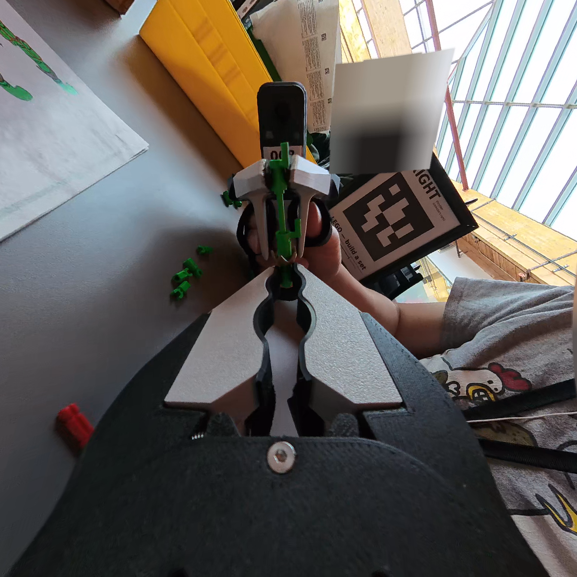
Distance from camera to the spot at pixel (500, 101) minus distance to the spot at pixel (506, 297): what is it? Roughly is fine.

448 cm

Distance from camera to the spot at pixel (370, 267) minus distance to the spot at pixel (435, 371): what is it? Roughly is fine.

31 cm

Distance from camera to the spot at pixel (484, 417) minus distance to the spot at pixel (517, 496): what is it? Roughly is fine.

5 cm

From where this photo was taken, how far away is the spot at pixel (236, 283)? Roughly is fine.

21 cm

Distance between the spot at pixel (435, 371) and the spot at pixel (506, 297) please
Roughly is fine.

15 cm

what is distance between the spot at pixel (236, 283) and the spot at pixel (517, 496)
Roughly is fine.

29 cm

